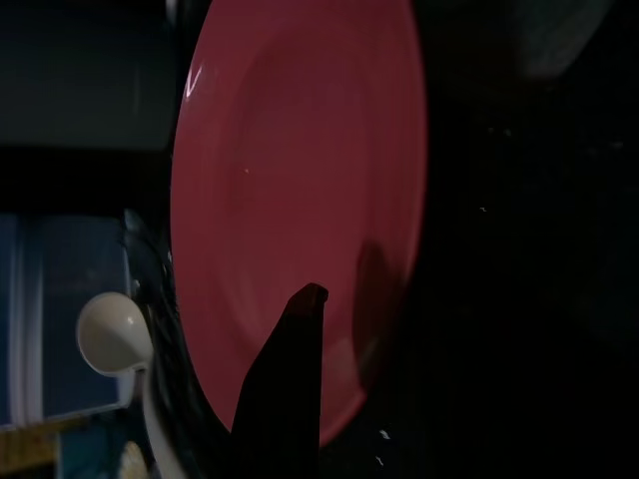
Prompt: What's the distance from my viewpoint to the surface at column 241, row 301, in cm? Just the number.
Response: 20.5

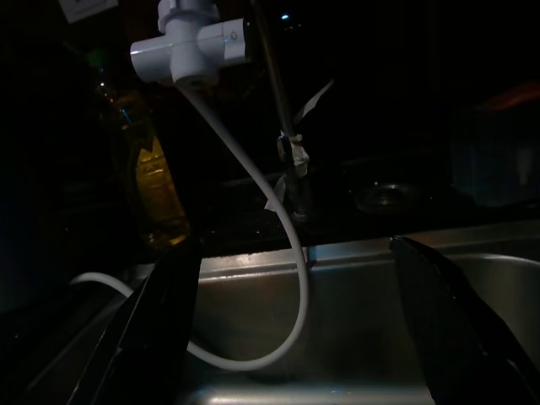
Prompt: What's the distance from my viewpoint to the surface at column 401, row 258, in cm? Just the number.
Response: 9.8

